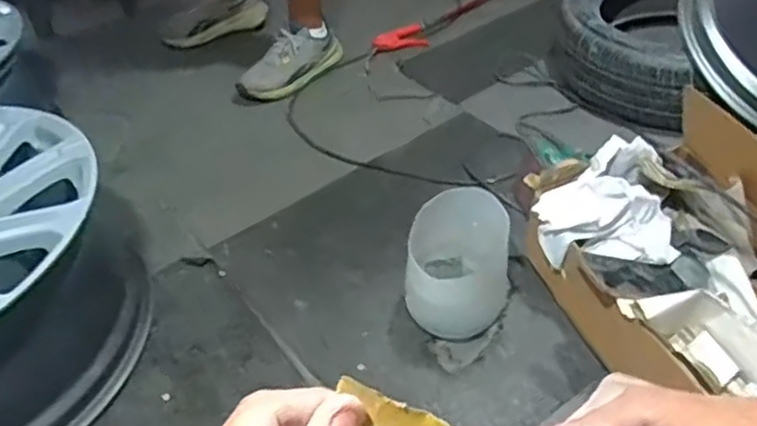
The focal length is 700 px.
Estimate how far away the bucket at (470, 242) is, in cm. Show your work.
Edges: (459, 186), (459, 340)
Actual size ≈ 22.1 cm
Size in pixels = 340 - 186 = 154 px
Depth = focal length × actual size / size in pixels = 700 × 22.1 / 154 = 100.5 cm
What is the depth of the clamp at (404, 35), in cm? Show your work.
Edges: (372, 46), (425, 39)
Actual size ≈ 13.0 cm
Size in pixels = √((425 - 372)² + (46 - 39)²) = 53 px
Depth = focal length × actual size / size in pixels = 700 × 13.0 / 53 = 171.7 cm
